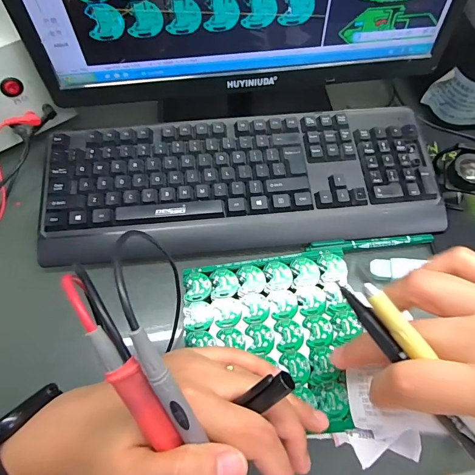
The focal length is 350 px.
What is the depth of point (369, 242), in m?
0.380
